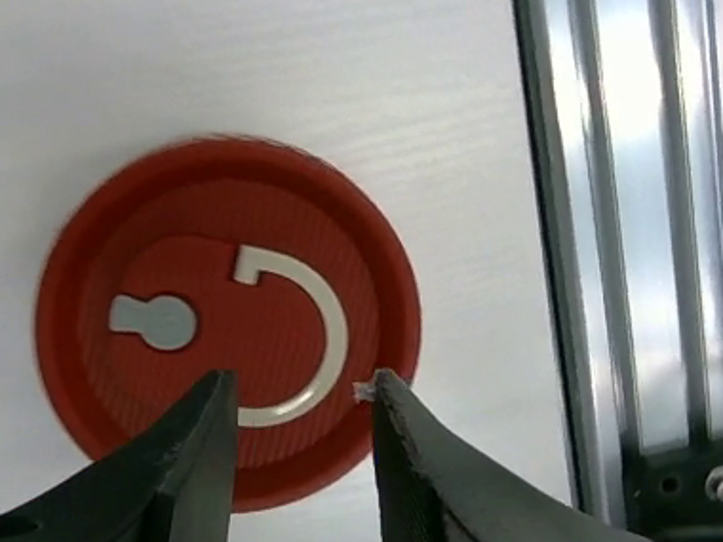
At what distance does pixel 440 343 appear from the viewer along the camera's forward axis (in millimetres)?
294

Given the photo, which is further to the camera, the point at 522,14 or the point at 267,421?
the point at 522,14

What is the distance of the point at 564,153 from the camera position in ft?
0.946

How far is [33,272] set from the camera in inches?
10.28

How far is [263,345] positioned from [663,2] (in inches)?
7.67

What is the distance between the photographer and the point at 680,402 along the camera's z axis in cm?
31.8

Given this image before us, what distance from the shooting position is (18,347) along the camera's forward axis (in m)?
0.265

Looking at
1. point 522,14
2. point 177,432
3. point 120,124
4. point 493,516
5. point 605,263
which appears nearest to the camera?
point 493,516

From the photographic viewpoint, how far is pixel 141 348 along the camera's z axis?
0.700 ft

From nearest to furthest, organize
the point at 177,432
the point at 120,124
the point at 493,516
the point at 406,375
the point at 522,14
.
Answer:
1. the point at 493,516
2. the point at 177,432
3. the point at 406,375
4. the point at 120,124
5. the point at 522,14

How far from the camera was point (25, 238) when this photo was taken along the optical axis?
0.259m

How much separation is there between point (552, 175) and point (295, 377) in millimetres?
132

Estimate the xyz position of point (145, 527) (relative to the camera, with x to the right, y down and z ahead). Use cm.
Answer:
(-2.2, 2.6, 7.2)

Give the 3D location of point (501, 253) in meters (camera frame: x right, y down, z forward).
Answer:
(0.053, -0.006, 0.292)

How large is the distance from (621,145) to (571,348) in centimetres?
8.1

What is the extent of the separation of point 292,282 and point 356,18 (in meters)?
0.106

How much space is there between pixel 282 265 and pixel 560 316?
138 millimetres

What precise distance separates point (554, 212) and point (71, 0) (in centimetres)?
19.1

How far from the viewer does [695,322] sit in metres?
0.312

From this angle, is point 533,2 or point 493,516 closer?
point 493,516

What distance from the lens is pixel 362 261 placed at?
22.4 cm

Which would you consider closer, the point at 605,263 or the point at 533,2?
the point at 533,2

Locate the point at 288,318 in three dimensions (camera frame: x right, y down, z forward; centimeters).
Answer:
(-2.2, 1.4, 21.9)
